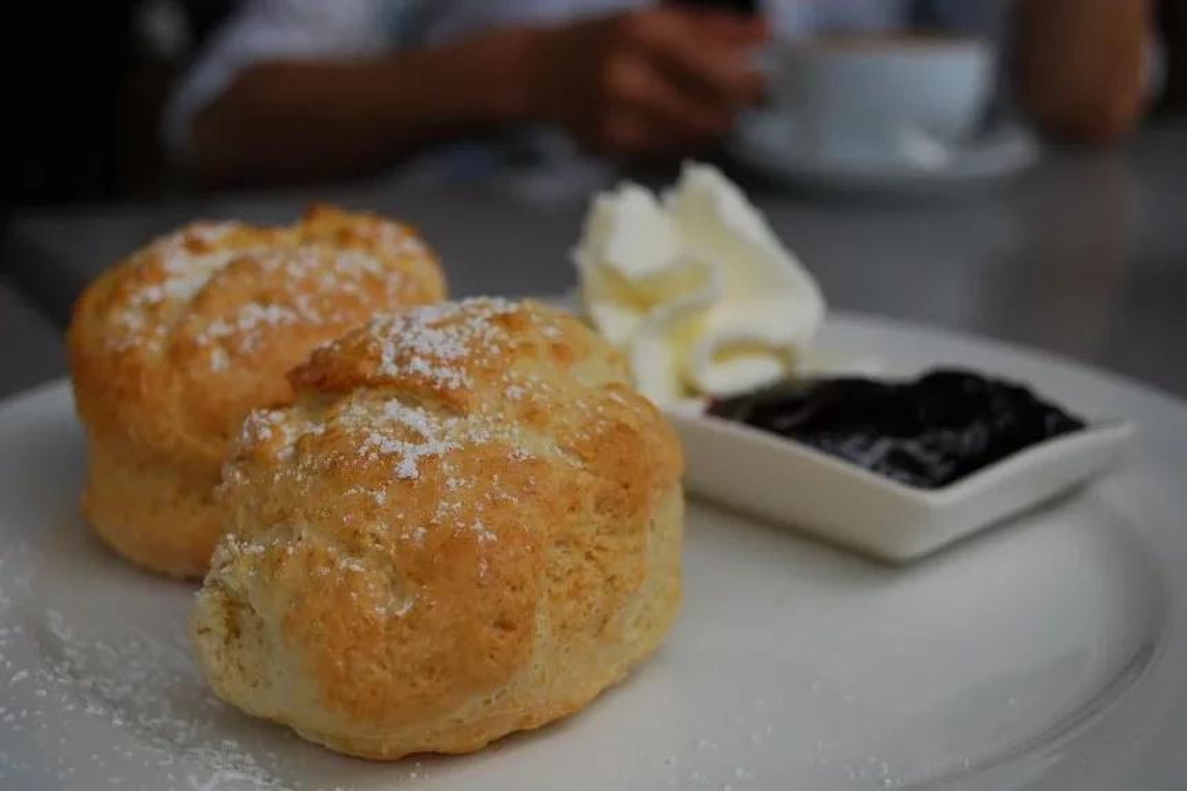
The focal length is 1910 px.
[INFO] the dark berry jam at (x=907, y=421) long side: 85 millimetres
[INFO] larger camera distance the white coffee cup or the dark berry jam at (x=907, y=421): The white coffee cup
